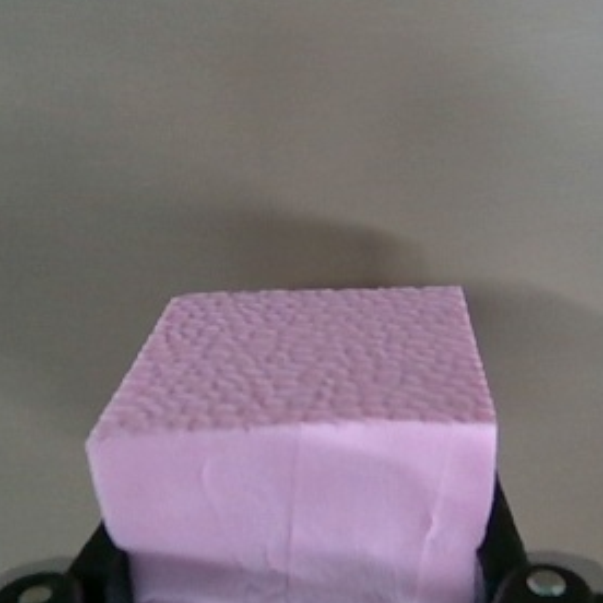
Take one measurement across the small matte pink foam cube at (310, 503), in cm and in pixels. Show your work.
Actual span ≈ 5.7 cm
Edge pixels: (101, 503), (490, 503)
Span in pixels = 490 - 101 = 389 px
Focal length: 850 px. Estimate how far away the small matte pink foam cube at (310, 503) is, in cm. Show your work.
Distance = focal length × actual span / span in pixels = 850 × 5.7 / 389 = 12.5 cm
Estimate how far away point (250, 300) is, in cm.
17.1
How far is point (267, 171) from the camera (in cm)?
20.7
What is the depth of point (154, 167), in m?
0.21
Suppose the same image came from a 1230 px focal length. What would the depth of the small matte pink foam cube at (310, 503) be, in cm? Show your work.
Distance = focal length × actual span / span in pixels = 1230 × 5.7 / 389 = 18.0 cm
